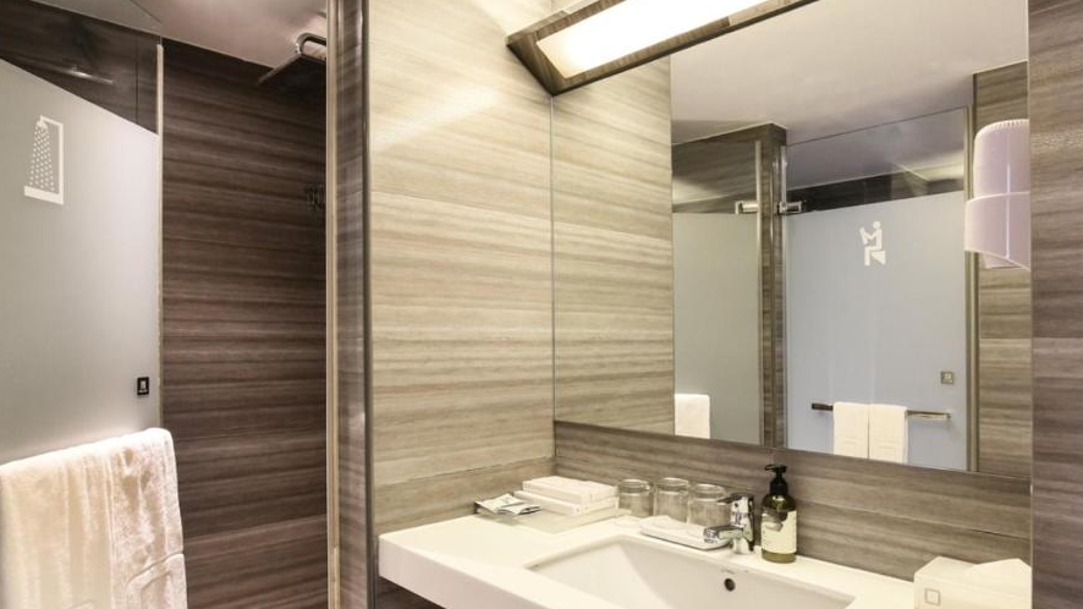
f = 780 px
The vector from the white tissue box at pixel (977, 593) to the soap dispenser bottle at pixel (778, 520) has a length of 0.3 meters.
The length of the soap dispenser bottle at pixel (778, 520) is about 0.2 meters.
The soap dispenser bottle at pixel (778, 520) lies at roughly 1.4 meters from the camera.
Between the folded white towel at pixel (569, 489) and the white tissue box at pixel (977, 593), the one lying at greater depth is the folded white towel.
